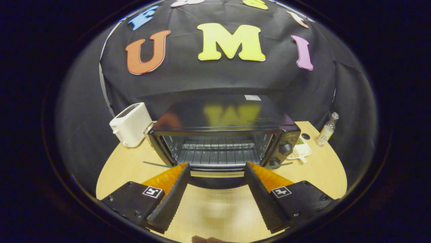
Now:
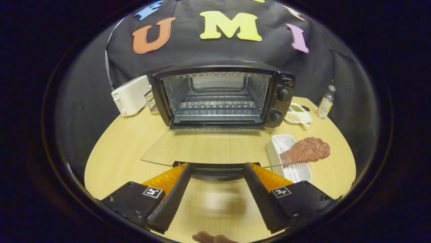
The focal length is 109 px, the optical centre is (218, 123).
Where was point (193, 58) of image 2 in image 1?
[192, 84]
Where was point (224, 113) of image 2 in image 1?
[225, 157]
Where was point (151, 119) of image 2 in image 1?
[154, 155]
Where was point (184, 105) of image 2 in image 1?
[185, 146]
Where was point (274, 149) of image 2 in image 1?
hidden
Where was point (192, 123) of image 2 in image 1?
[195, 169]
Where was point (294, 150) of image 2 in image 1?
hidden
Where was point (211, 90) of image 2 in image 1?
hidden
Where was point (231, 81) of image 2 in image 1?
hidden
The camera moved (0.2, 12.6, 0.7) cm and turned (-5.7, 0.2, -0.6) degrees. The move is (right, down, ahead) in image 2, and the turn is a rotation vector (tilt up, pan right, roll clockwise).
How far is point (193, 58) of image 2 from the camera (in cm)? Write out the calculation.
Same point in image 1: (192, 84)
Lens distortion: too large to triangulate
Depth: about 47.4 cm
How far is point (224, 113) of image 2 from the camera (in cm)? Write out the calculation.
Same point in image 1: (225, 157)
Lens distortion: too large to triangulate
Depth: about 32.2 cm
